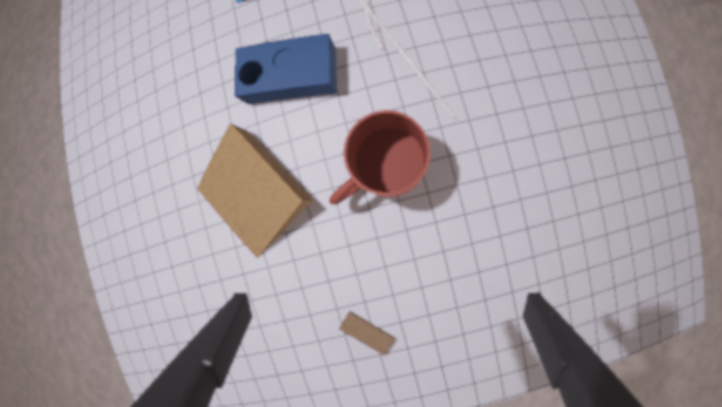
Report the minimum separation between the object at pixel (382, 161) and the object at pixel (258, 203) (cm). 2.8 cm
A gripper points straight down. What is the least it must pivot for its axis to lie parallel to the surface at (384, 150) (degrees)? 90 degrees
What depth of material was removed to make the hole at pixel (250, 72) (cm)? 3.8 cm
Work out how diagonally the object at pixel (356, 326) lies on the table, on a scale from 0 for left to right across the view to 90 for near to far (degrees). 31 degrees
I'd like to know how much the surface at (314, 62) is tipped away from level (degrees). 0 degrees
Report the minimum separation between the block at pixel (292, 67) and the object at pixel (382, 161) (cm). 6.2 cm
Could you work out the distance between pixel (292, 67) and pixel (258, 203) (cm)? 16.0 cm
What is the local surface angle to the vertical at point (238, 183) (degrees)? 63 degrees
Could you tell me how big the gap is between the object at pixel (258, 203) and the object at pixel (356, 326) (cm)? 12.4 cm
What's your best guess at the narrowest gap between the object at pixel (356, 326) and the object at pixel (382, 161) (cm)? 12.9 cm
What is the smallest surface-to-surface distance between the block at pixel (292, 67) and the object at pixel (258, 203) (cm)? 3.3 cm
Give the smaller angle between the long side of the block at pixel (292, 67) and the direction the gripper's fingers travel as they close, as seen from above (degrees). 3 degrees
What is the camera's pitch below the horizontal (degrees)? 83 degrees
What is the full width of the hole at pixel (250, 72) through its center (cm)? 3.1 cm
